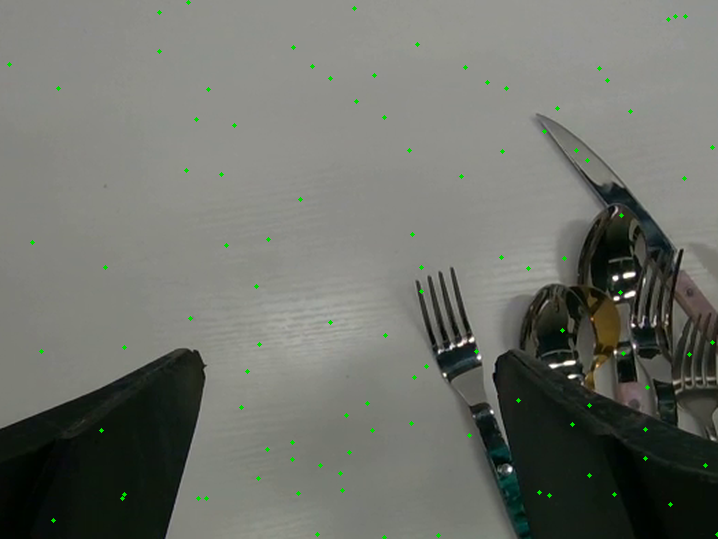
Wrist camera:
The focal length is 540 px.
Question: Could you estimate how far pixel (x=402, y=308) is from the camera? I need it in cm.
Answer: 29.5 cm

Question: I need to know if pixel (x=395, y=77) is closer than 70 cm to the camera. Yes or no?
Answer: yes

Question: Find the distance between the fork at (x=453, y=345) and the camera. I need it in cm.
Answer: 29.0 cm

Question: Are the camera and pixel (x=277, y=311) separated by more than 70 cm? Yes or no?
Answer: no

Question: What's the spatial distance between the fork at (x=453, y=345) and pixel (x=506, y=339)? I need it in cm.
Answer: 3.1 cm

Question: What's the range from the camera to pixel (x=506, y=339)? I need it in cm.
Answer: 29.4 cm

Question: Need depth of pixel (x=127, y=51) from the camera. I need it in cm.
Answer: 31.5 cm

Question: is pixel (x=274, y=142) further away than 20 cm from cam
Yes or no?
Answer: yes

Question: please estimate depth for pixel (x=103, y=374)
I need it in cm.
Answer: 28.6 cm

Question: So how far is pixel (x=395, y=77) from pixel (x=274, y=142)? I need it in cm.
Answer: 7.9 cm

